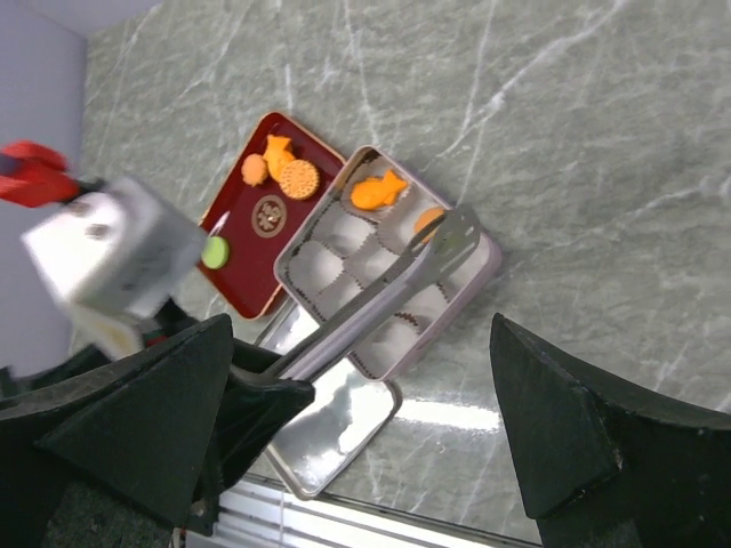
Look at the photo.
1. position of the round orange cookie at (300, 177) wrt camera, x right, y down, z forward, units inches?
(-3.5, -4.5, 21.3)
